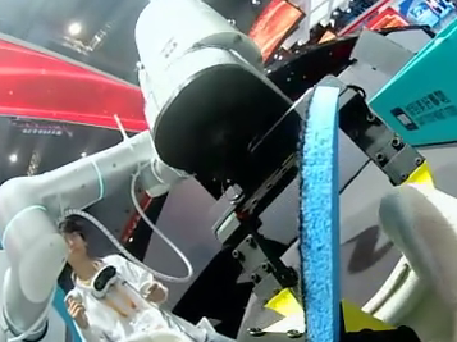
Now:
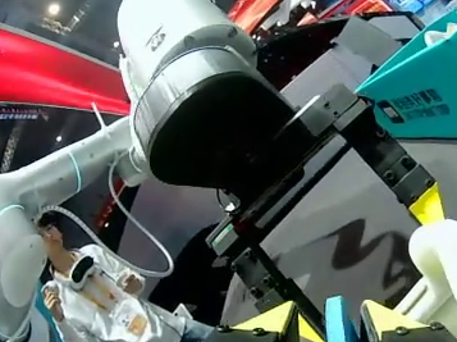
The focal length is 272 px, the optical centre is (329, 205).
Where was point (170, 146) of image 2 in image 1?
[172, 133]
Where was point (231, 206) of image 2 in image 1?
[235, 197]
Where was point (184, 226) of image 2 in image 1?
[209, 241]
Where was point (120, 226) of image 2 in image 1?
[145, 241]
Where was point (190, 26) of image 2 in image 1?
[199, 34]
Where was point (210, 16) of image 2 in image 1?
[218, 25]
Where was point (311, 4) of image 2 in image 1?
[330, 22]
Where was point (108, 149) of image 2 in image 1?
[130, 160]
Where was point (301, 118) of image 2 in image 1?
[296, 109]
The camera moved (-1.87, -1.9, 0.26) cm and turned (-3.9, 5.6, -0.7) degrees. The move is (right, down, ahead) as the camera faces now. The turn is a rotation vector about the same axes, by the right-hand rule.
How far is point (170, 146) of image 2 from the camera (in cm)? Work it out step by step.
In image 1: (172, 133)
Lens distortion: too large to triangulate
Depth ≈ 9.9 cm
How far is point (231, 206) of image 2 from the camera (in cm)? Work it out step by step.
In image 1: (235, 197)
Lens distortion: too large to triangulate
Depth ≈ 17.3 cm
